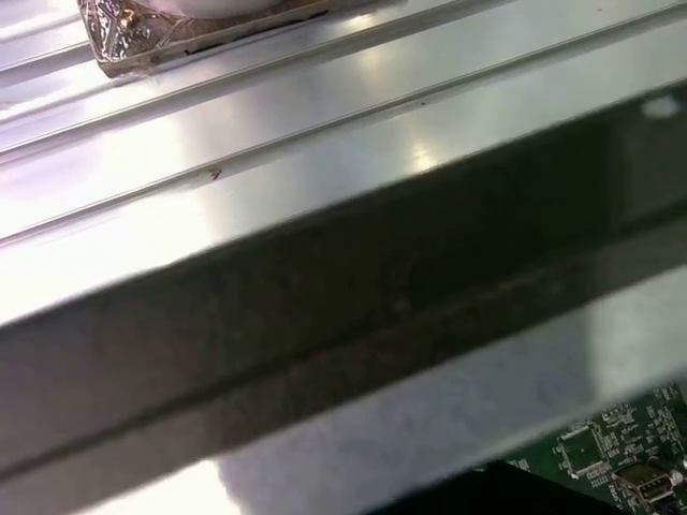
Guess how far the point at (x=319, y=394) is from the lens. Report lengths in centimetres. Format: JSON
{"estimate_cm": 18.1}
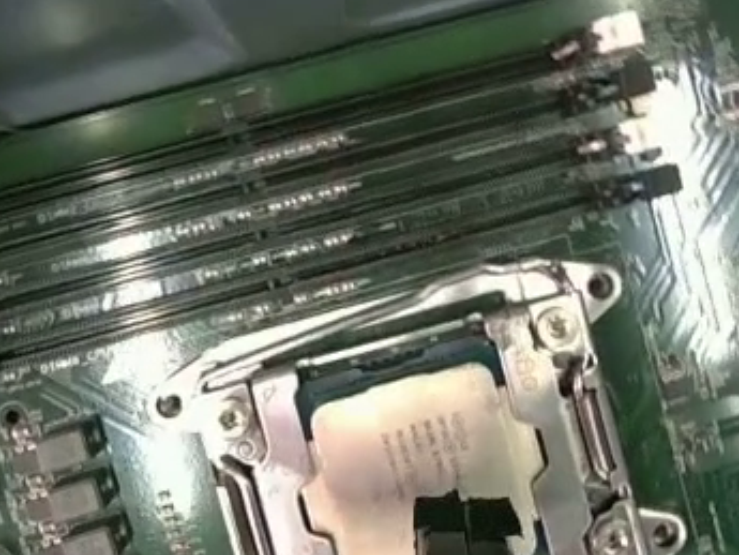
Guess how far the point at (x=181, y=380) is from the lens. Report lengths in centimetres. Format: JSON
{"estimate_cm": 18.4}
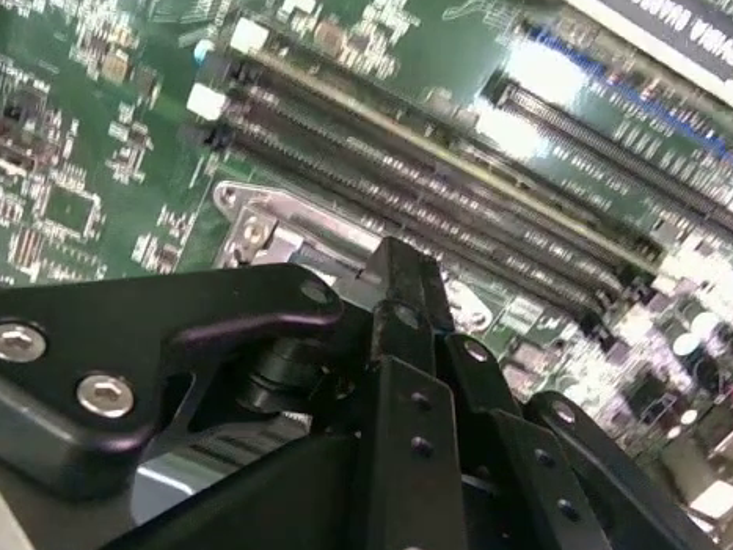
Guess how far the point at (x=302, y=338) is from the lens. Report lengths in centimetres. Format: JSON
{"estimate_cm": 10.5}
